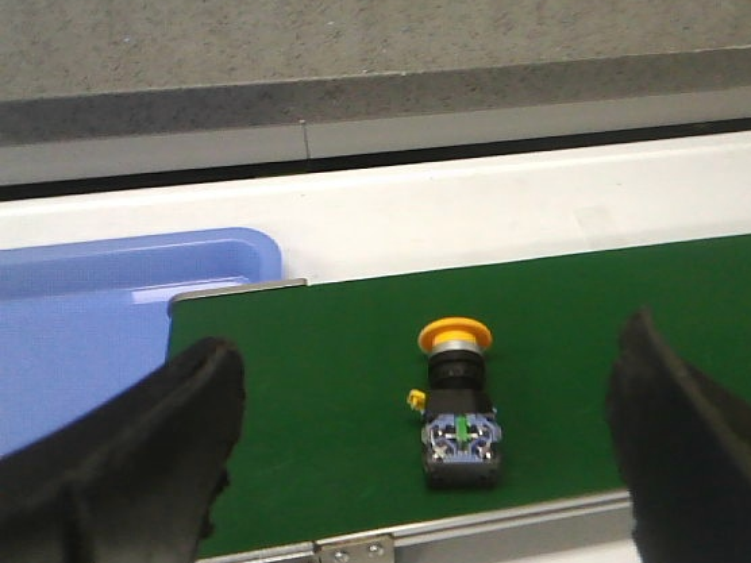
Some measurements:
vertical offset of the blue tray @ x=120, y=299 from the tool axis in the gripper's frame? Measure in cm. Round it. down by 13 centimeters
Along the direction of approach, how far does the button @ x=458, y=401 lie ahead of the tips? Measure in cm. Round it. 17 centimeters
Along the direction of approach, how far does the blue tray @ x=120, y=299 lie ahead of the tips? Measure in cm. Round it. 32 centimeters
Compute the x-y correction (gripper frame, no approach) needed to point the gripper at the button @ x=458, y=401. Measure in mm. right by 15 millimeters / down by 113 millimeters
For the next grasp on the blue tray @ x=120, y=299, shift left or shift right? left
